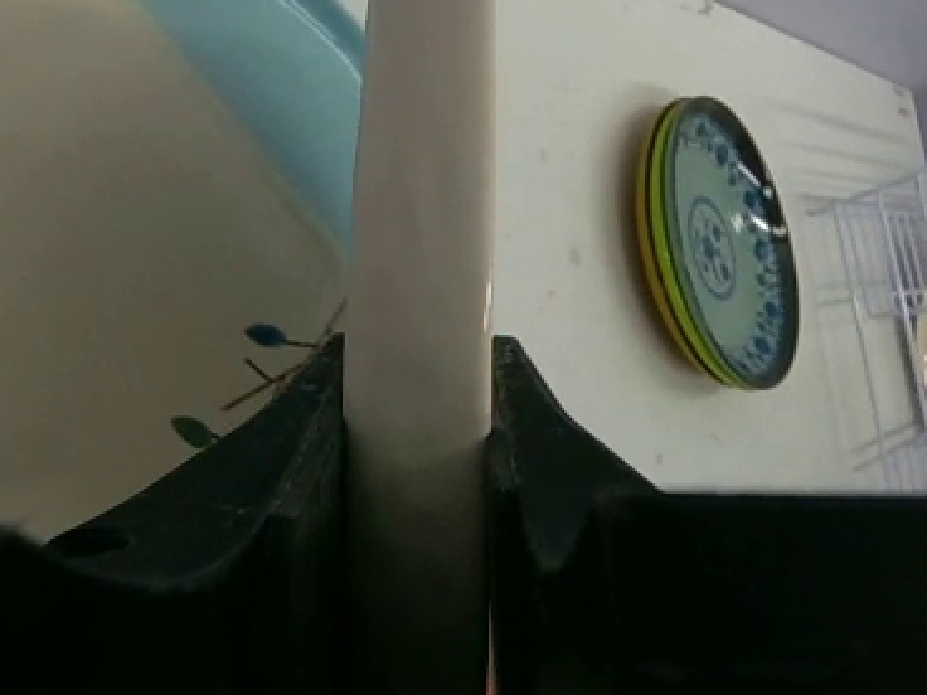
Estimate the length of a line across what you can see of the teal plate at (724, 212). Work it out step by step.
Actual size ≈ 14.9 cm
Opposite edges: (697, 100), (763, 389)
Size in pixels = √((763 − 697)² + (389 − 100)²) = 296 px
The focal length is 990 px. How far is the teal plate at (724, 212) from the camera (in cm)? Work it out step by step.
Distance = focal length × actual size / size in pixels = 990 × 14.9 / 296 = 49.8 cm
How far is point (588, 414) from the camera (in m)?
0.417
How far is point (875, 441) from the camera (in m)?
0.679
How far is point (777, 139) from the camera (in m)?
0.637
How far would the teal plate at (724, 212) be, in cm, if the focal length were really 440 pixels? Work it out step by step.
Distance = focal length × actual size / size in pixels = 440 × 14.9 / 296 = 22.1 cm
